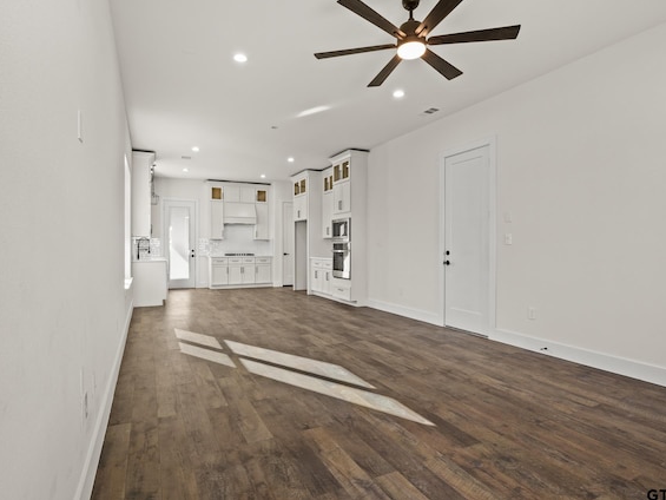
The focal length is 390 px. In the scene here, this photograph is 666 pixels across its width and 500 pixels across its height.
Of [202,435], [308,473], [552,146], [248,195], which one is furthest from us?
[248,195]

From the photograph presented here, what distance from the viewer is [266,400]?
8.92 ft

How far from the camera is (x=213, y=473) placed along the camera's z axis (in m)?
1.86

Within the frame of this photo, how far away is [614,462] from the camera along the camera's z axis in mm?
1980

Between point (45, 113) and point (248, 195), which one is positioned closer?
point (45, 113)

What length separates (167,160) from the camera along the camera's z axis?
7918 mm

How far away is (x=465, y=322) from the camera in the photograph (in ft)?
16.4

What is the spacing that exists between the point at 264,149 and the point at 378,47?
4529mm

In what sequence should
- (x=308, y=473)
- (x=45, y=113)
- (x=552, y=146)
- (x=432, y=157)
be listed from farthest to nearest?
(x=432, y=157) > (x=552, y=146) > (x=308, y=473) > (x=45, y=113)

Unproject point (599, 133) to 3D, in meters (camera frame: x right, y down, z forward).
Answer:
(2.48, -1.08, 3.59)

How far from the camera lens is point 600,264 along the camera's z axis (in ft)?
11.8

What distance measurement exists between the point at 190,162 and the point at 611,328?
7.58 meters

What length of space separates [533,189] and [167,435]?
160 inches

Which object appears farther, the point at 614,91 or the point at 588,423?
the point at 614,91

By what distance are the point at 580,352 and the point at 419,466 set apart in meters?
2.63

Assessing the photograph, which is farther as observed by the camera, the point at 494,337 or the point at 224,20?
the point at 494,337

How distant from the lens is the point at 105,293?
2625mm

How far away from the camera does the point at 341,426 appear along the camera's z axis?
2350 millimetres

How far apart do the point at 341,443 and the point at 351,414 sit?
381mm

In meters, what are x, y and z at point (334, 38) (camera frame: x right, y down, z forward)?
(0.01, -1.85, 3.38)

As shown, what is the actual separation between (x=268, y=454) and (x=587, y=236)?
3445 millimetres

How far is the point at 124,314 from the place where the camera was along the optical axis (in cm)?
427

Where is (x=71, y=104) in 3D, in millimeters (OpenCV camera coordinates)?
(-1025, -571, 1508)
